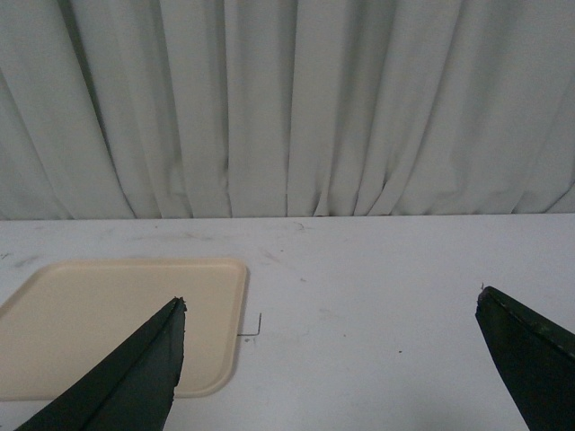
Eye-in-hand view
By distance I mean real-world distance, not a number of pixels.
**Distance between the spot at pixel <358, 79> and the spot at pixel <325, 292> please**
310 millimetres

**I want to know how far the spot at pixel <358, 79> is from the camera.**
520 millimetres

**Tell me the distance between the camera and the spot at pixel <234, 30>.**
462 millimetres

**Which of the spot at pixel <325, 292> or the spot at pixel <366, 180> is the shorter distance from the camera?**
the spot at pixel <325, 292>

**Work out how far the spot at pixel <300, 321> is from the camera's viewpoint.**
444 millimetres

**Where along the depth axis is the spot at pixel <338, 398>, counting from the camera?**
355 millimetres

